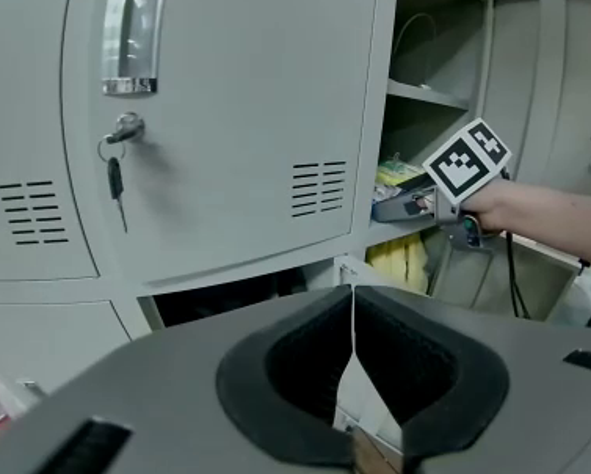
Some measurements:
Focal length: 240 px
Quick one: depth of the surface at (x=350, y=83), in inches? 8.2 in.
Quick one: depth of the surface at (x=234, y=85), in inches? 6.8 in.
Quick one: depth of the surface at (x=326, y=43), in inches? 7.0 in.
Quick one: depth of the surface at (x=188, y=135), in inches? 7.1 in.
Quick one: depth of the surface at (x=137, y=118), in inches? 6.2 in.
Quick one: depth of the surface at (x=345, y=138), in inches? 9.5 in.
